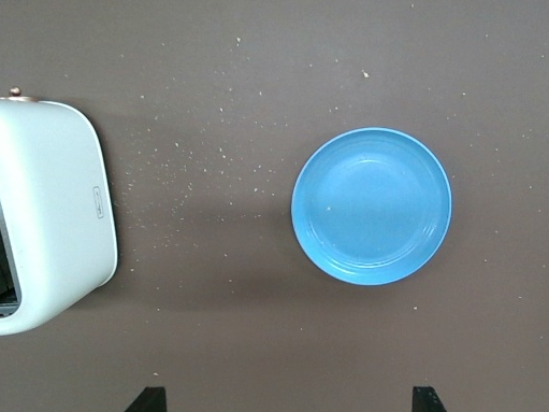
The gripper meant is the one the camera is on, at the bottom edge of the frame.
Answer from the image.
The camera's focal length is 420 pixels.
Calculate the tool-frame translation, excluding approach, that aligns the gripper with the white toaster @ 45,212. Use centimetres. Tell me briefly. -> You'd move 24.7 centimetres to the left and 6.6 centimetres up.
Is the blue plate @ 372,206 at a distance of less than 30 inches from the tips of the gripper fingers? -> Yes.
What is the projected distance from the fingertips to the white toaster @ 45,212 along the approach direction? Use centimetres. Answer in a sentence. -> The fingertips would draw even with the white toaster @ 45,212 after a forward move of 23.2 centimetres.
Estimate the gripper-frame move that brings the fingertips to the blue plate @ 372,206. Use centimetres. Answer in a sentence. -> Move 7.9 centimetres to the right, 7.0 centimetres up and 37.3 centimetres forward.
